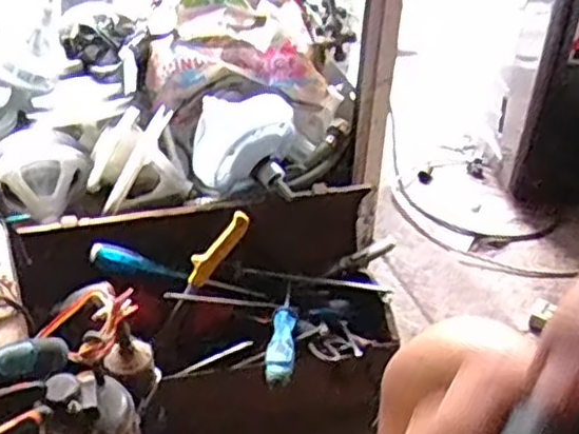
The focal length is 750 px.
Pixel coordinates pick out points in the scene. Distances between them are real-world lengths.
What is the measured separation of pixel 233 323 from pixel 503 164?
79.0 cm

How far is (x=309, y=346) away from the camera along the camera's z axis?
0.91 metres

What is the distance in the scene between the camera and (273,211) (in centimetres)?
99.7

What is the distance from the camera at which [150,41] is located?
39.64 inches

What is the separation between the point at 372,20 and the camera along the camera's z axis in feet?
3.09

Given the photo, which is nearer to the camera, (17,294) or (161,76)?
(17,294)

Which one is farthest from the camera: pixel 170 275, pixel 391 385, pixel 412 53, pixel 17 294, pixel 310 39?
pixel 412 53

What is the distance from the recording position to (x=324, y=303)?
97.8 cm

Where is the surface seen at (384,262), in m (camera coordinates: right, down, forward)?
(0.157, 0.076, 1.245)

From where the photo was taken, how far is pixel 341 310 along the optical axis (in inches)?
38.30

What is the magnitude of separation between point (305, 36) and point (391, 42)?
131mm

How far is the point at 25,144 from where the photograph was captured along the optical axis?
0.99 meters

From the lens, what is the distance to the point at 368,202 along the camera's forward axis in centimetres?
106.6

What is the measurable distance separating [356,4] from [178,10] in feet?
0.84

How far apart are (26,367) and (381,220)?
33.44 inches

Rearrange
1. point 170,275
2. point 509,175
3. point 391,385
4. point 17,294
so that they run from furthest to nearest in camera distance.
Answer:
point 509,175 > point 170,275 > point 17,294 > point 391,385

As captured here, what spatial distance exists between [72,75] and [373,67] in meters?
0.41

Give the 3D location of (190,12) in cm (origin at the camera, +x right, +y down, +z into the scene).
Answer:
(-13.6, -28.2, 102.4)

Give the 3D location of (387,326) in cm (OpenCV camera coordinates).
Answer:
(12.3, 13.7, 94.4)

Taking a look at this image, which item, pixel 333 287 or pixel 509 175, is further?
pixel 509 175

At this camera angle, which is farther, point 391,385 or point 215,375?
point 215,375

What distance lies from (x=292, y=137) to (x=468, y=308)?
425 mm

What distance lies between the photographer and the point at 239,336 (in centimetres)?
92.2
